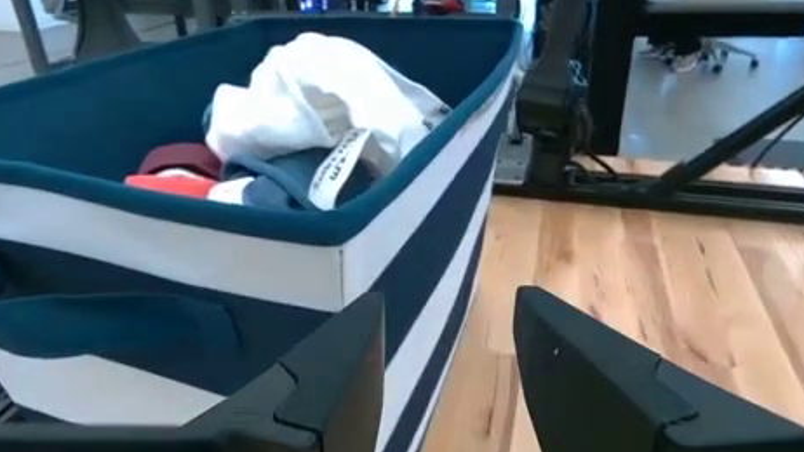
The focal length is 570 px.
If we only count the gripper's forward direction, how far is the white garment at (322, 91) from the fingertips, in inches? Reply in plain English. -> For the fingertips to be even with the white garment at (322, 91), the arm must advance 8.6 inches.
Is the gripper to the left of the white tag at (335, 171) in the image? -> Nope.
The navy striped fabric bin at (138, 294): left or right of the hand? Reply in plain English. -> The navy striped fabric bin at (138, 294) lies to the gripper's left.
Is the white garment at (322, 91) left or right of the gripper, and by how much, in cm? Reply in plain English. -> I need to move sideways to line up with the white garment at (322, 91), and the move is 5.5 centimetres to the left.
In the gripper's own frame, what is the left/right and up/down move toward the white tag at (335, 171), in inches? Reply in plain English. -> Aligning the claw with the white tag at (335, 171) in the tool frame takes 1.9 inches to the left and 0.9 inches down.
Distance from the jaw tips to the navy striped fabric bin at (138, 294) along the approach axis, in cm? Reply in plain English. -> The axial distance from the jaws to the navy striped fabric bin at (138, 294) is 10.8 centimetres.
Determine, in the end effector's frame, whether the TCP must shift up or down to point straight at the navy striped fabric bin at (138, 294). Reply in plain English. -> In the gripper's frame, the vertical direction toward the navy striped fabric bin at (138, 294) is down.
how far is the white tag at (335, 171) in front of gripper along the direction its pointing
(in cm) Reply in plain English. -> The remaining forward travel before the fingers are even with the white tag at (335, 171) is 20.1 centimetres.
